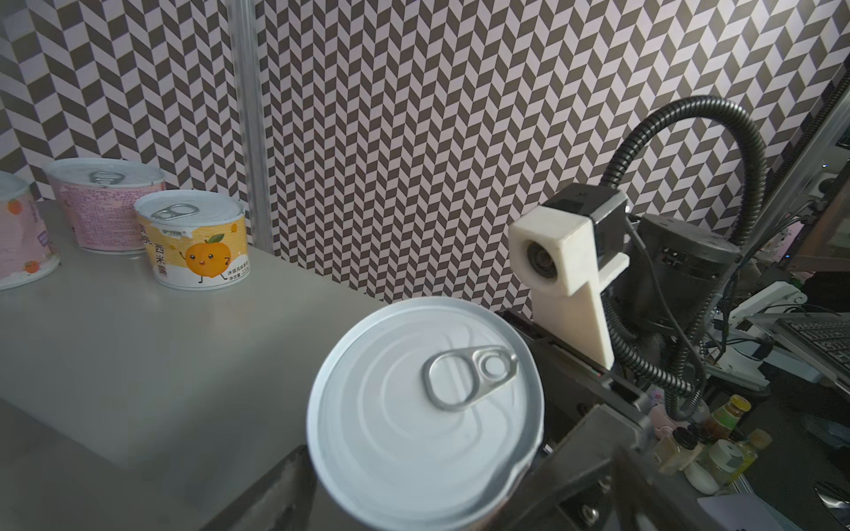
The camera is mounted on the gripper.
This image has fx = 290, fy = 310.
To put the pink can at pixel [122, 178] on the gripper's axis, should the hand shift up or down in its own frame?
Up.
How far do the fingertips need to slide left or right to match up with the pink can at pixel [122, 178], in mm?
Left 308 millimeters.
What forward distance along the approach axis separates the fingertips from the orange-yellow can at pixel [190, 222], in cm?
Approximately 18.5 centimeters.
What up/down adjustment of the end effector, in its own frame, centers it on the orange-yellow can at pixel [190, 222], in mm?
Up 25 millimeters.
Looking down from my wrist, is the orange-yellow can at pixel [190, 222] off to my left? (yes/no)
Yes.
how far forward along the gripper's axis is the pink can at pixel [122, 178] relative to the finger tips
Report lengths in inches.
Approximately 9.1 inches.
